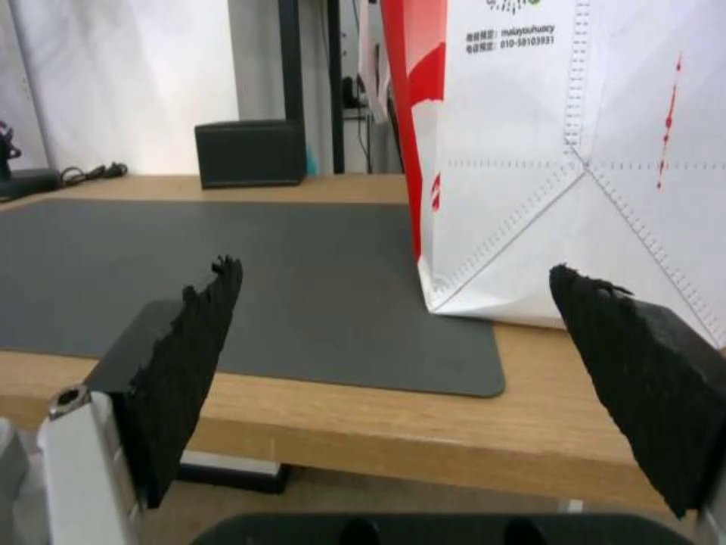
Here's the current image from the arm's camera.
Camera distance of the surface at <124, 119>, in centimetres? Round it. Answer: 91 cm
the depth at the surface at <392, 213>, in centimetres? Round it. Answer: 56 cm
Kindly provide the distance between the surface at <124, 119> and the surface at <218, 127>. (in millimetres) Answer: 366 mm
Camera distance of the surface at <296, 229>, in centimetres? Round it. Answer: 52 cm
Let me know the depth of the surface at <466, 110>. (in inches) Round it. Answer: 10 in
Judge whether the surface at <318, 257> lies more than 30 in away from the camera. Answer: Nope
